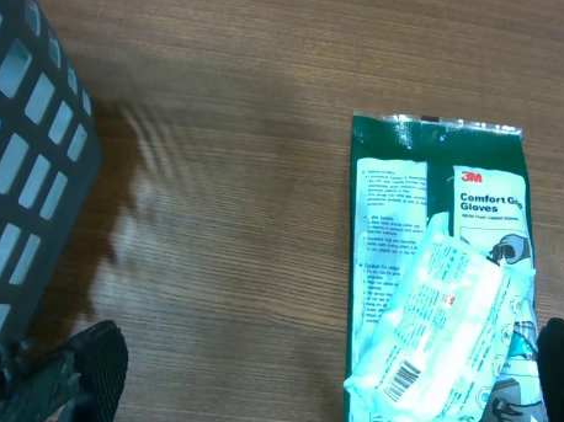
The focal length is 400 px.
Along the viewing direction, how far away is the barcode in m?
I'd say 0.224 m.
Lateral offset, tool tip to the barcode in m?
0.040 m right, more or less.
